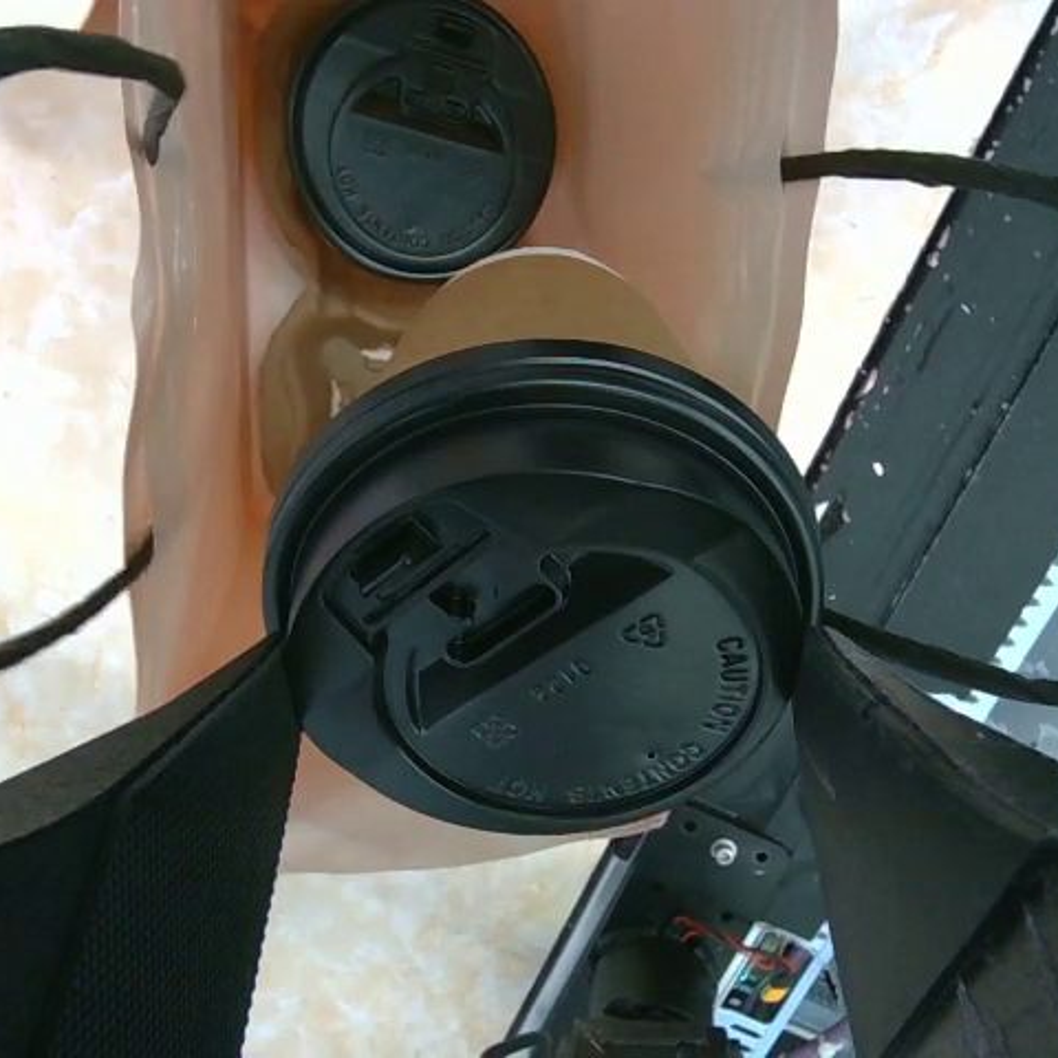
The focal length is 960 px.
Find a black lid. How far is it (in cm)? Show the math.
Pixel: (545, 578)
Edge pixels: (267, 587), (818, 587)
Size in pixels = 818 − 267 = 551 px
Real size ≈ 8.1 cm
Depth = focal length × real size ÷ size in pixels = 960 × 8.1 ÷ 551 = 14.1 cm
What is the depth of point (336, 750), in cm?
15.0
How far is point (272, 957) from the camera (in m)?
0.545
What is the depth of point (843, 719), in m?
0.120
